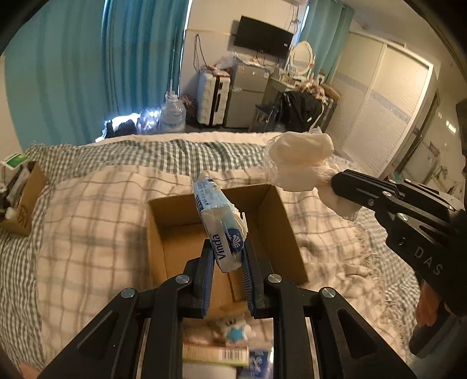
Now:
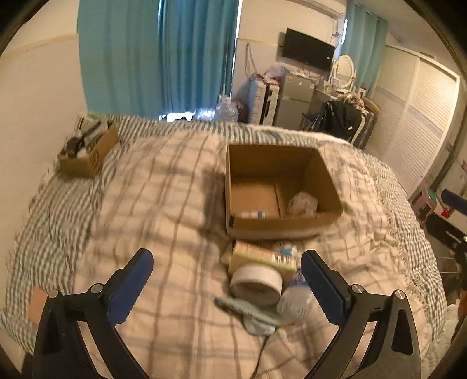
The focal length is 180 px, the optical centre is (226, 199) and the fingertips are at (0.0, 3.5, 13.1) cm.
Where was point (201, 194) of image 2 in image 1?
[126, 272]
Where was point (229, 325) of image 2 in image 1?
out of view
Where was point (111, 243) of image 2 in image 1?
[58, 341]
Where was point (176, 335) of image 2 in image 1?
out of view
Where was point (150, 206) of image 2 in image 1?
[78, 295]
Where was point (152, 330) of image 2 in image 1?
out of view
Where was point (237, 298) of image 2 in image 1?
out of view
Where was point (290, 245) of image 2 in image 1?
[243, 322]
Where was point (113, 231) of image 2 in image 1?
[55, 328]
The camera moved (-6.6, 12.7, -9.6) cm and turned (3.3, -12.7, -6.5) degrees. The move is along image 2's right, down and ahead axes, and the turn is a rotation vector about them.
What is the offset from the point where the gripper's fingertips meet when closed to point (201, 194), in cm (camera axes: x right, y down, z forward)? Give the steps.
In image 1: (126, 272)
Lens distortion: too large to triangulate
Estimated depth ≈ 35.8 cm
Right of the camera ≈ -5.1 cm
Down from the camera ≈ -0.9 cm
Offset = (right, down, depth) - fingertips = (-5.1, -0.9, 35.8) - (0.0, 3.5, 13.1) = (-5.1, -4.4, 22.7) cm
Between the fingers? no
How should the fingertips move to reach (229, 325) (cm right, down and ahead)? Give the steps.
In image 1: out of view, so can't triangulate
Estimated depth ≈ 19.5 cm
Right of the camera ≈ 0.4 cm
Down from the camera ≈ 16.7 cm
Offset = (right, down, depth) - fingertips = (0.4, 16.7, 19.5) - (0.0, 3.5, 13.1) = (0.4, 13.2, 6.4) cm
Between the fingers? no
